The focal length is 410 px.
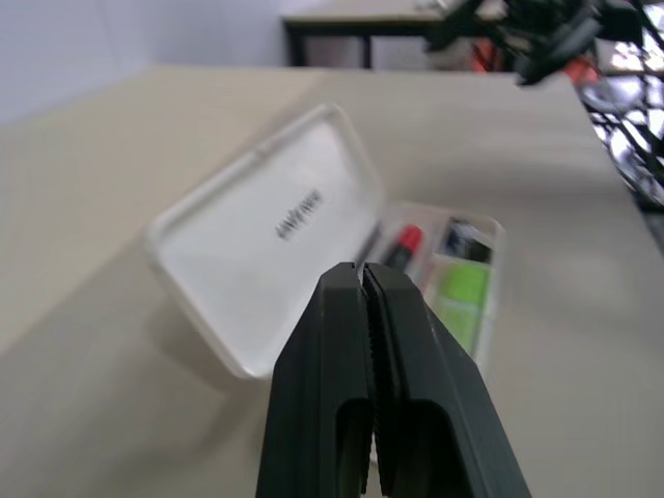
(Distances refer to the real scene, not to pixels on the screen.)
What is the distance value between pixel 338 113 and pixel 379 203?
0.235 feet

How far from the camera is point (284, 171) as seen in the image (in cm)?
22.3

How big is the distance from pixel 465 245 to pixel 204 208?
0.178 meters

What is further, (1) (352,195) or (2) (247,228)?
(1) (352,195)

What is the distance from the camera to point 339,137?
0.273 metres

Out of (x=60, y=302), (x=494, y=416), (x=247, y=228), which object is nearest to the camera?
(x=494, y=416)

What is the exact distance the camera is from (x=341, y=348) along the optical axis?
0.217 ft

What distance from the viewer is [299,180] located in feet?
0.764

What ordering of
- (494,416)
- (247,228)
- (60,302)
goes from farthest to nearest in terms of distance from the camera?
1. (60,302)
2. (247,228)
3. (494,416)

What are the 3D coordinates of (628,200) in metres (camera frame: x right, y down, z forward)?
(0.244, -0.041, 0.334)

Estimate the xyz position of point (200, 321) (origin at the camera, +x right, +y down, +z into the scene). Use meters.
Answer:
(-0.053, 0.029, 0.164)

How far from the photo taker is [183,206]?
165mm

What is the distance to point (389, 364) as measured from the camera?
0.212 ft

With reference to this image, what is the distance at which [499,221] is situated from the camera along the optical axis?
306 mm

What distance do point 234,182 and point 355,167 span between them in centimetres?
11.4

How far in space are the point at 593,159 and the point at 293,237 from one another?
340 millimetres

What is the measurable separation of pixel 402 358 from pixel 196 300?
0.118m

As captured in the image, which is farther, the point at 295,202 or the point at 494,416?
the point at 295,202

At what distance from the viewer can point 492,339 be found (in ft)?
0.704

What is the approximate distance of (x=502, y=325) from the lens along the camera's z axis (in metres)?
0.224

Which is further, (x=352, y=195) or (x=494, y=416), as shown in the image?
(x=352, y=195)

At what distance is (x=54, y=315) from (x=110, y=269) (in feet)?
0.157

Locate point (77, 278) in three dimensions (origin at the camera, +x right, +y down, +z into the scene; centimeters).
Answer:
(-17.8, 2.0, 28.2)
